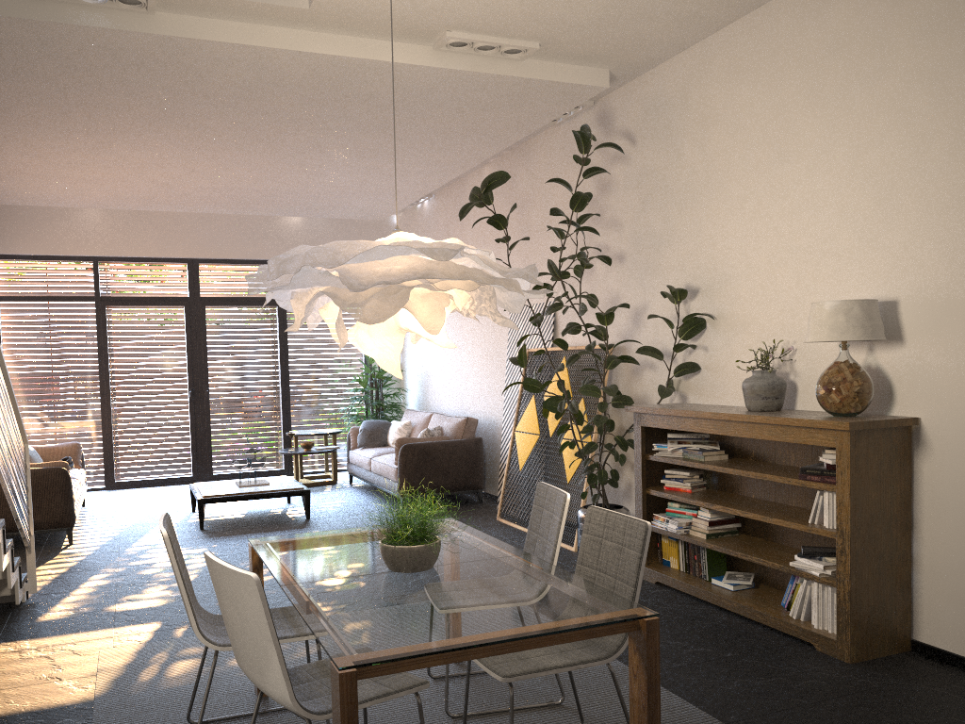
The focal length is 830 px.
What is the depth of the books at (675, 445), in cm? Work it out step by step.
Opposite edges: (652, 447), (693, 442)
Physical size ≈ 27.1 cm
Apparent size = sqrt((693 - 652)^2 + (447 - 442)^2) = 41 px
Distance from the camera = focal length * physical size / apparent size = 830 * 27.1 / 41 = 548.6 cm
